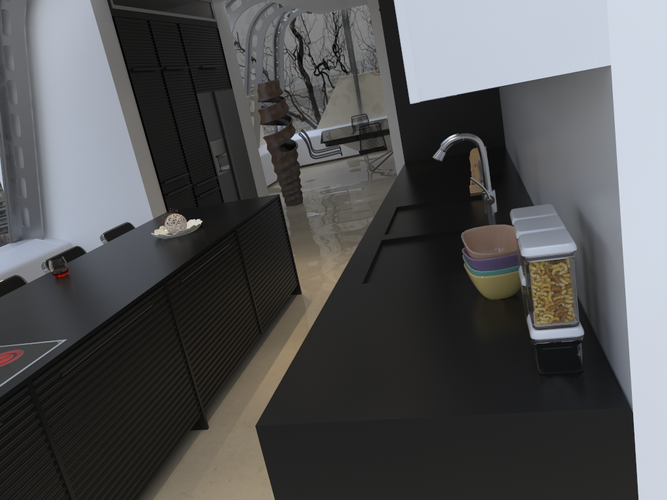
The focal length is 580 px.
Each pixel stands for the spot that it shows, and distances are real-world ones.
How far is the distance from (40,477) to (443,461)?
4.70 ft

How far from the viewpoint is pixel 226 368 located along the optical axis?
335cm

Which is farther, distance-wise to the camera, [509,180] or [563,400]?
[509,180]

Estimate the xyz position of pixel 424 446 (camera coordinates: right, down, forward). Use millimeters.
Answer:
(202, 436, 1284)

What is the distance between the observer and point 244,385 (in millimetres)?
3433

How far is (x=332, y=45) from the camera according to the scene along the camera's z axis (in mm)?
12264

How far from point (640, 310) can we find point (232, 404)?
2.55 m

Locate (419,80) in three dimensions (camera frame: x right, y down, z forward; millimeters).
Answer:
(156, -308, 1050)

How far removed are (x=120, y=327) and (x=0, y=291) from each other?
58.1 inches

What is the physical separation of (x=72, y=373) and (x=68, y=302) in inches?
27.2

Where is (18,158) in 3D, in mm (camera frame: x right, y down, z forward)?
(-3028, -880, 5554)

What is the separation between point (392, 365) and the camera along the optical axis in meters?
1.52

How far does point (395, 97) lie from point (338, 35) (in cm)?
817

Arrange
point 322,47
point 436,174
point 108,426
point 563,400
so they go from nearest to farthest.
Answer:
point 563,400 → point 108,426 → point 436,174 → point 322,47

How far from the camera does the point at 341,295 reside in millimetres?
2097

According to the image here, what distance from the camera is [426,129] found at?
4714 millimetres

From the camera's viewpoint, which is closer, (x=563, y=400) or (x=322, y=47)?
(x=563, y=400)

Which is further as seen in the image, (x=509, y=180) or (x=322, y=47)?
(x=322, y=47)

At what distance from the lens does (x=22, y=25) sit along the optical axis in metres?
5.01

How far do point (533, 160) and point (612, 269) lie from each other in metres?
1.46

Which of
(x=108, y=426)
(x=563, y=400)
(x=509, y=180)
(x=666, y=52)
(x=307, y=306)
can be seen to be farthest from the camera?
(x=307, y=306)

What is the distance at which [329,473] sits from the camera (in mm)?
1361

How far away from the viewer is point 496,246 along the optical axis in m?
1.88
